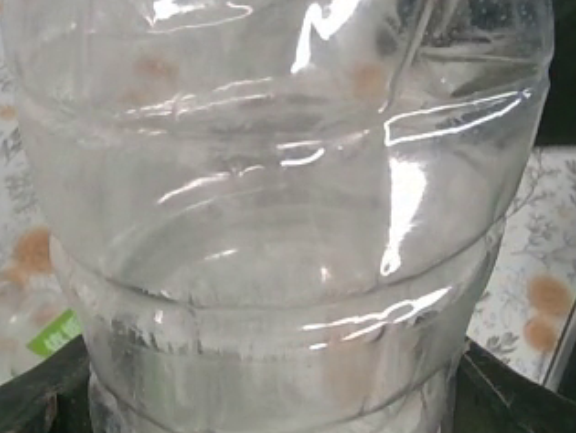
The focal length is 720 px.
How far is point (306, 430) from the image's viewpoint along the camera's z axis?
71mm

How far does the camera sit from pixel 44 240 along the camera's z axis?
53.8cm

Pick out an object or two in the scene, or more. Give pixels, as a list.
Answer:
- plain bottle [282,258]

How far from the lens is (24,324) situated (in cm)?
49.6

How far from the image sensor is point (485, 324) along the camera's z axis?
0.574 meters

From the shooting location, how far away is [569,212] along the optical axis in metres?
0.662
